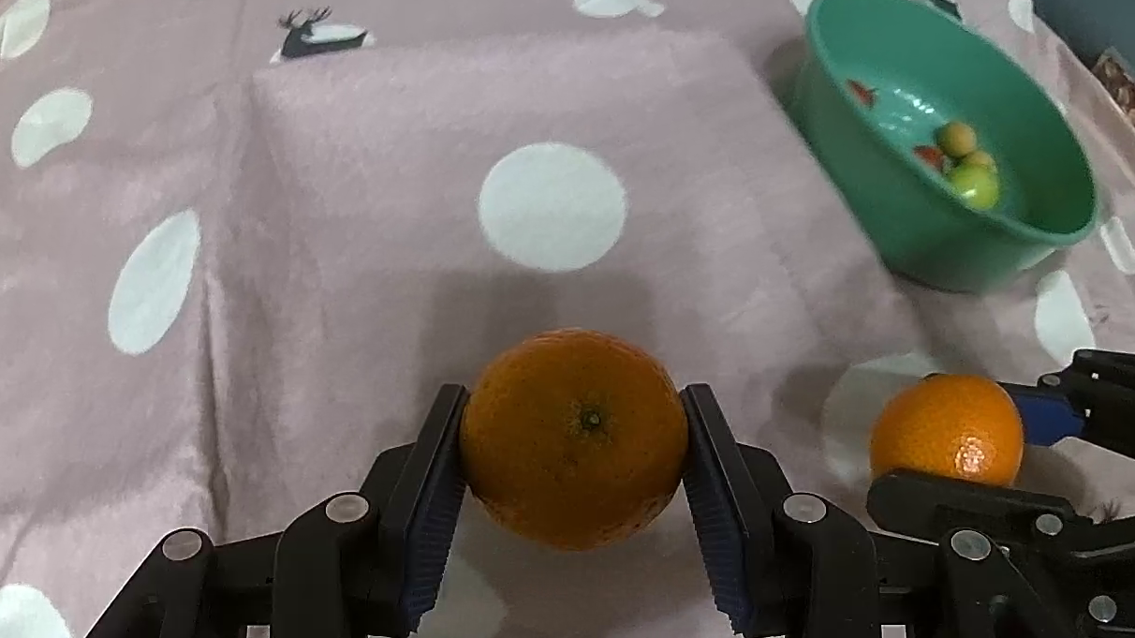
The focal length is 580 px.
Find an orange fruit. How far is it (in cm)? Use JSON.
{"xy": [574, 422], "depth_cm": 9.2}
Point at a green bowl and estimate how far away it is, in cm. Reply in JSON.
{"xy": [934, 72], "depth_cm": 34.4}
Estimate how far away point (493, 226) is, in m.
0.26
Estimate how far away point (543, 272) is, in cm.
25.3
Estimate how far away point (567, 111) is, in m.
0.30
